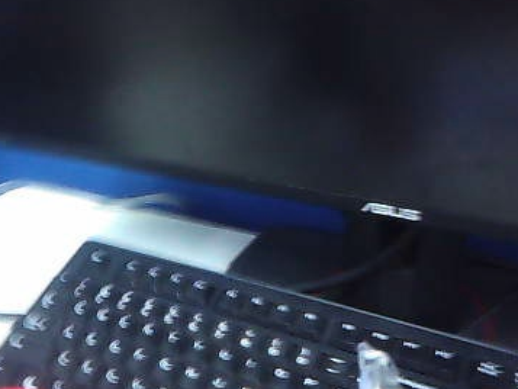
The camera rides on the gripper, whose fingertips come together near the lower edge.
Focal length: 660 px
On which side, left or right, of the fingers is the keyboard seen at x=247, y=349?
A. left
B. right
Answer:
B
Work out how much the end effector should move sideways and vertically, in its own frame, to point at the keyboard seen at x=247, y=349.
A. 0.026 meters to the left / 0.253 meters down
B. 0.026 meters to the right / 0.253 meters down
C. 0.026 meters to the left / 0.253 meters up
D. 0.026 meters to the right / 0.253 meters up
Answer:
B
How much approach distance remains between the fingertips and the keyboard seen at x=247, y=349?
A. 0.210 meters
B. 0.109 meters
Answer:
A
